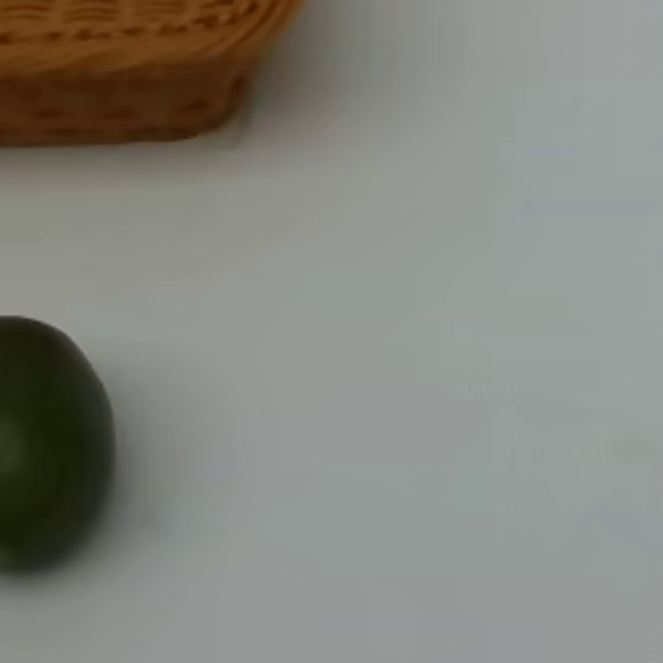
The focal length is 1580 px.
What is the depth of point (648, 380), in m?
0.46
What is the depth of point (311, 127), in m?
0.55
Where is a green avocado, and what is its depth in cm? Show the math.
Location: (6, 443)
Edge pixels: (5, 317), (5, 572)
Size in the image = 572 - 317 = 255 px
Real size ≈ 7.1 cm
Depth = focal length × real size / size in the image = 1580 × 7.1 / 255 = 44.0 cm
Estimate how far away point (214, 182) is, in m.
0.54
